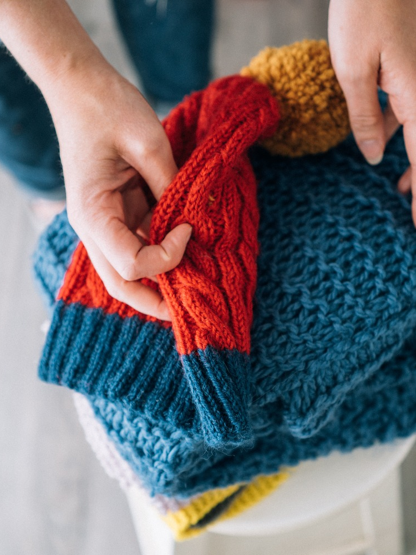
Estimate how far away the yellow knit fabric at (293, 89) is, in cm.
57.1
